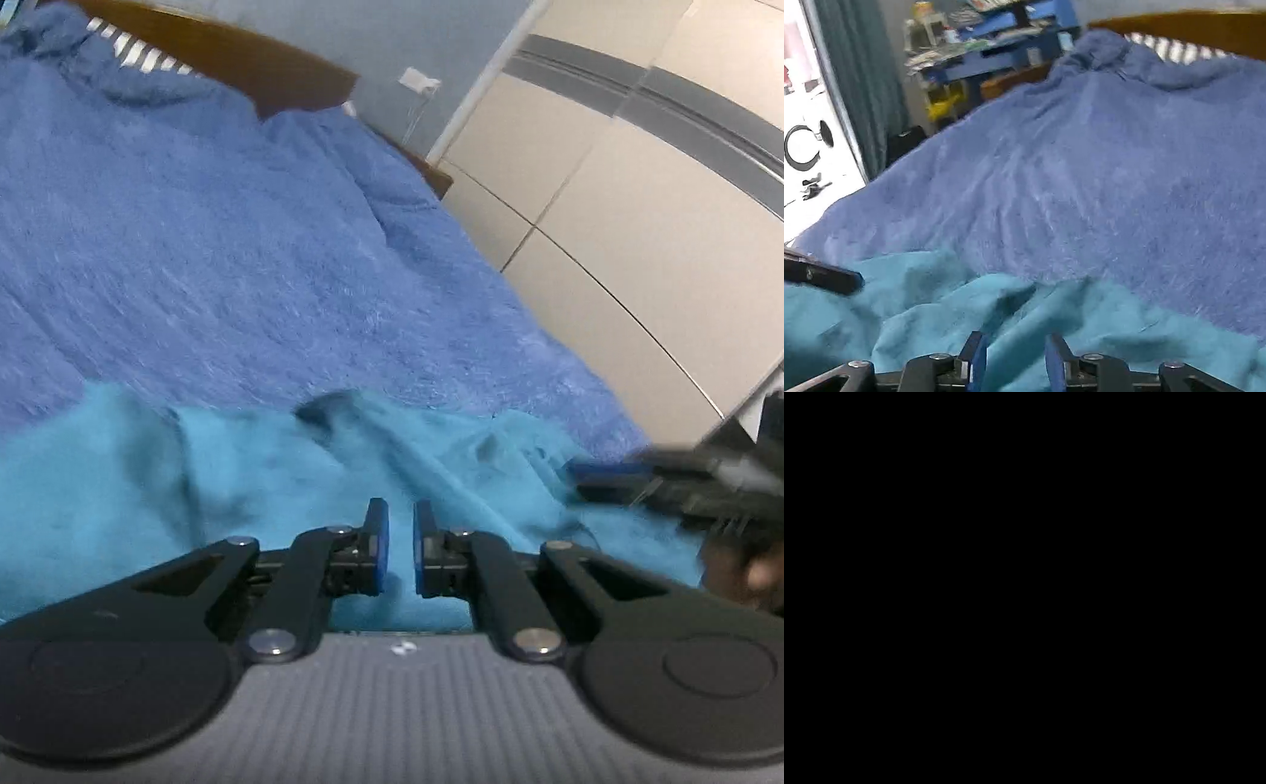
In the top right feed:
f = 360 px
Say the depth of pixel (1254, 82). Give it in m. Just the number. 1.28
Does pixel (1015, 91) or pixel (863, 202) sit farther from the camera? pixel (1015, 91)
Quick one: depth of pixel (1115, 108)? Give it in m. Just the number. 1.27
